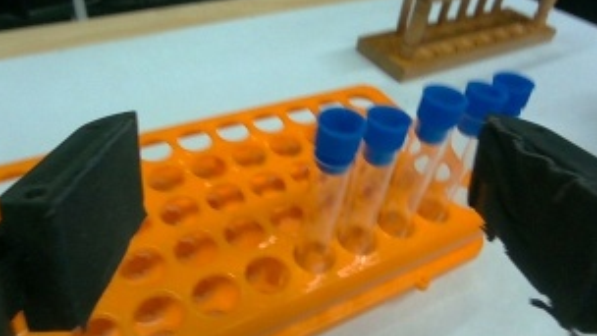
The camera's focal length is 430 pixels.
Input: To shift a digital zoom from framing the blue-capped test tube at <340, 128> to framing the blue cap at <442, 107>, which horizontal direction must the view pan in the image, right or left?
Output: Right
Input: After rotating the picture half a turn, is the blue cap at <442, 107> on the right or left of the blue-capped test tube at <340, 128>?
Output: Left
